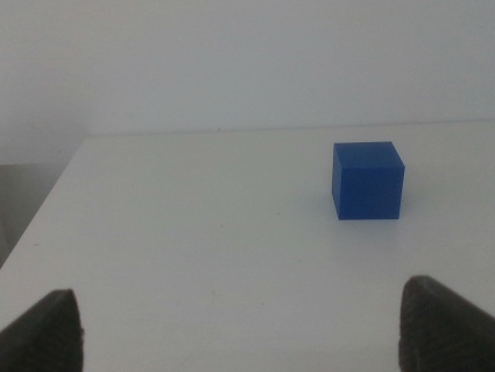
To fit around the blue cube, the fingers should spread 6 centimeters.
